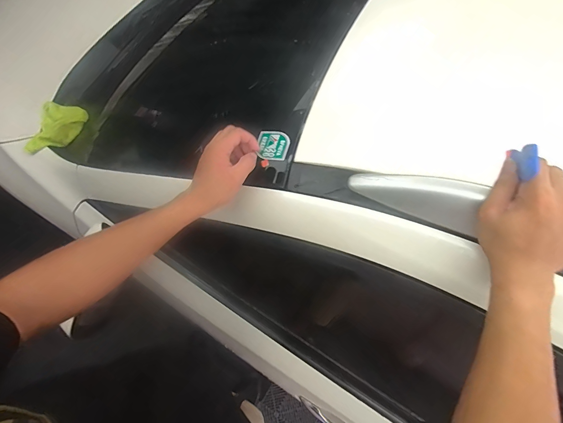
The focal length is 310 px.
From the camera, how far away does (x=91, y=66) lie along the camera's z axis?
1.134 m

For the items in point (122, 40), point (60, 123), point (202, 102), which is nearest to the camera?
point (60, 123)

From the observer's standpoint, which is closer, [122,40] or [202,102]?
[122,40]

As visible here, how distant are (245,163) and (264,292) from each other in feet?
1.963

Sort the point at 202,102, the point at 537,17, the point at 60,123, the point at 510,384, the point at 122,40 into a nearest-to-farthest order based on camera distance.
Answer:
the point at 510,384 → the point at 537,17 → the point at 60,123 → the point at 122,40 → the point at 202,102

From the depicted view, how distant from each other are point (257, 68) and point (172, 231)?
162.8 centimetres

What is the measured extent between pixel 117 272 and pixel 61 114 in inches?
32.71

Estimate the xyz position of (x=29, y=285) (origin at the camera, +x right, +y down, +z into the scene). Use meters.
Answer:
(-0.283, 0.083, 0.350)

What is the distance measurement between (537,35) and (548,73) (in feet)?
0.306

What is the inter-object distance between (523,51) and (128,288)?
3.814ft

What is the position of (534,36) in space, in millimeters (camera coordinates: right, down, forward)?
(608, -421, 747)

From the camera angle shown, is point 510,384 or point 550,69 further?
point 550,69

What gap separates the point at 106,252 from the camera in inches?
15.95

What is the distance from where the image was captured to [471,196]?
0.376 m

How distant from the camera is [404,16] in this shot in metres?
0.700

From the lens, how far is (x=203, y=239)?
35.19 inches

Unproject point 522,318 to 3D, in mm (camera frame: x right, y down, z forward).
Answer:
(238, 105, 307)

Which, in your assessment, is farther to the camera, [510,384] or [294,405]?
[294,405]

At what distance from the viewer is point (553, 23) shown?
0.727 metres

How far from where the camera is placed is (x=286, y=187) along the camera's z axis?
1.626 ft

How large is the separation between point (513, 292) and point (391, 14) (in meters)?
0.629

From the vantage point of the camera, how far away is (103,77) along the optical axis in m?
1.120

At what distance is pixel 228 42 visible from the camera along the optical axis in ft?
5.653
